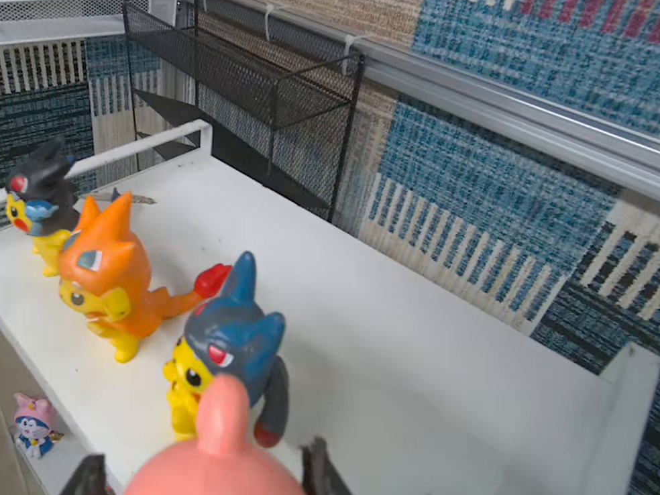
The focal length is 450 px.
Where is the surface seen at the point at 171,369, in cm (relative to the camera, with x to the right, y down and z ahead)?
(-5.7, 4.2, 15.7)

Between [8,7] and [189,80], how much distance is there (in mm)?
310

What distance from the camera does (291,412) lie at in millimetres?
199

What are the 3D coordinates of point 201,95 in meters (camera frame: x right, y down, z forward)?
(-0.221, -0.245, 0.746)

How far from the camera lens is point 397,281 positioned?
0.28 metres

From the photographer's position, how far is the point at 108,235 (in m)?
0.16

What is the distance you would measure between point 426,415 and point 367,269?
89 mm

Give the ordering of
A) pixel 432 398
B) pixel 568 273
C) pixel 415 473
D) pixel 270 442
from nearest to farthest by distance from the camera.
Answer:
pixel 270 442 < pixel 415 473 < pixel 432 398 < pixel 568 273

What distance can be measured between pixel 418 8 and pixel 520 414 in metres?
0.39

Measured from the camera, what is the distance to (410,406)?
0.721 feet

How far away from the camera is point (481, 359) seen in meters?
0.25

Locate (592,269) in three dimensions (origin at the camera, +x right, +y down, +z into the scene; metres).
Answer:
(0.219, 0.017, 0.483)

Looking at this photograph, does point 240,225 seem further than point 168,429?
Yes

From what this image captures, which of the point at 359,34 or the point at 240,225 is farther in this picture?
the point at 359,34

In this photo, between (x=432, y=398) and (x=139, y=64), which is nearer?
(x=432, y=398)

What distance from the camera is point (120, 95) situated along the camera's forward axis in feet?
2.38

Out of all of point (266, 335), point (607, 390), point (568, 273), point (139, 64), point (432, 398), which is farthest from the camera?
point (139, 64)

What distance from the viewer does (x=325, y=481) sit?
0.09 m

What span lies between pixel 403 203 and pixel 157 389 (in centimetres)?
43.7

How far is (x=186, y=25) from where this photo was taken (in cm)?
65.2

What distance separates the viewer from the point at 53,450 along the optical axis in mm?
311

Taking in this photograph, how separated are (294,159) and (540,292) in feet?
1.09
